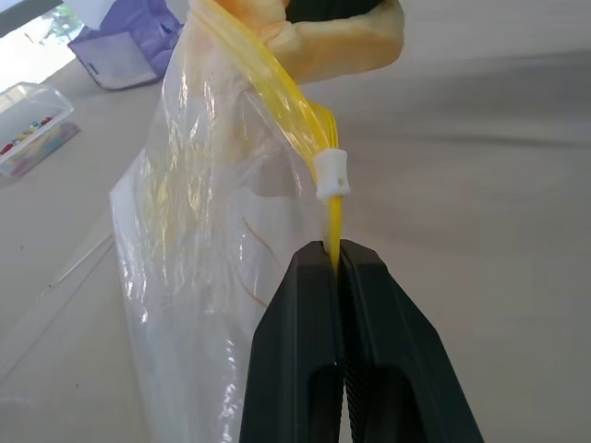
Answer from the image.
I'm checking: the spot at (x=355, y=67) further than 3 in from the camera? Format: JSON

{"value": true}

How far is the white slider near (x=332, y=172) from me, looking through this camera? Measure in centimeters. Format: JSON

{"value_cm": 8.1}

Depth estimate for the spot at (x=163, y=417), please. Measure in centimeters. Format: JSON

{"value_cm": 15.0}

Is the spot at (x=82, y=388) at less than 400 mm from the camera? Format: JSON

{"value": true}

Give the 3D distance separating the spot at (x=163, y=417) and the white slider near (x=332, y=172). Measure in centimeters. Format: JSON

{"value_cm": 13.1}

